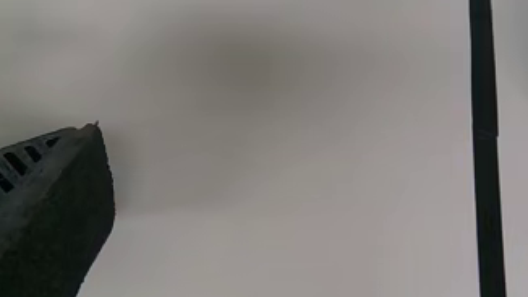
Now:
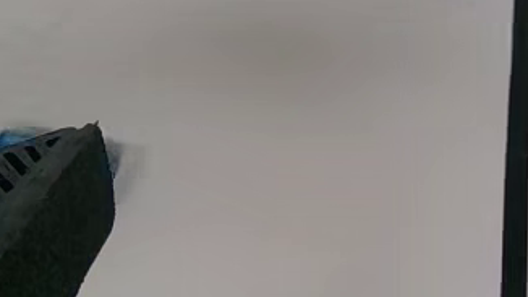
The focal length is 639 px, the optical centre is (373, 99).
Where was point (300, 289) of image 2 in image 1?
[280, 288]
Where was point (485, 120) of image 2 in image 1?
[449, 106]
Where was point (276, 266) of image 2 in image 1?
[254, 268]
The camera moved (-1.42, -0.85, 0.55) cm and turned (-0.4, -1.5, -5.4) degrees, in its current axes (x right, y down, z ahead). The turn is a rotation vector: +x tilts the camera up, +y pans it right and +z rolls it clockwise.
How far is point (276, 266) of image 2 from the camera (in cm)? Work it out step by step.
In image 1: (254, 268)
Lens distortion: small
Corrected for the turn = (254, 268) rotated by (0.4, 1.5, 5.4) degrees = (256, 251)
Disparity in x = 256 - 276 = -20 px
Pixels from centre = 256 - 373 = -117 px
Depth = (focal length · move right - pixels from centre · move ahead) / disparity = (639 · (-1.42) - (-117) · 0.55) / (-20) = (-907.38 - (-64.35)) / (-20) = -843.03 / (-20) = 42.2 cm
